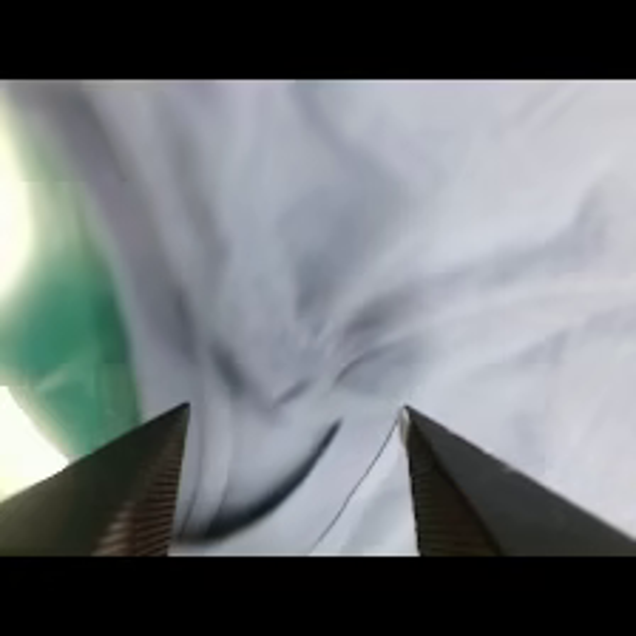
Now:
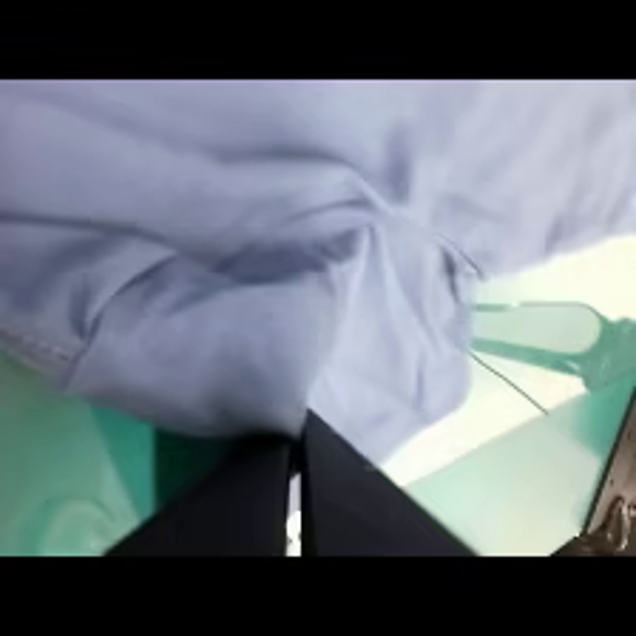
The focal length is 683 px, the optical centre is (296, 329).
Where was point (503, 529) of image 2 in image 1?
out of view
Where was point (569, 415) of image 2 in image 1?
out of view
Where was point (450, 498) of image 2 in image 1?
out of view
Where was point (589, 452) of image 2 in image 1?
out of view
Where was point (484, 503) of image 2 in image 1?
out of view
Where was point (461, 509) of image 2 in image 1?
out of view
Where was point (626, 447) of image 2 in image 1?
out of view
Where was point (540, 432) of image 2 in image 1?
out of view
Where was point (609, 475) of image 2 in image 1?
out of view
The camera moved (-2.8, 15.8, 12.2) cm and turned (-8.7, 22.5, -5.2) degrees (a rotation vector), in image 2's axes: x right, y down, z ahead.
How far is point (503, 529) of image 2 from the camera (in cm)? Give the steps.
Same point in image 1: out of view, so can't triangulate
Estimated depth ~ 48.3 cm
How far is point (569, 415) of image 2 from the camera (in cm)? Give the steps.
Same point in image 1: out of view, so can't triangulate
Estimated depth ~ 48.5 cm
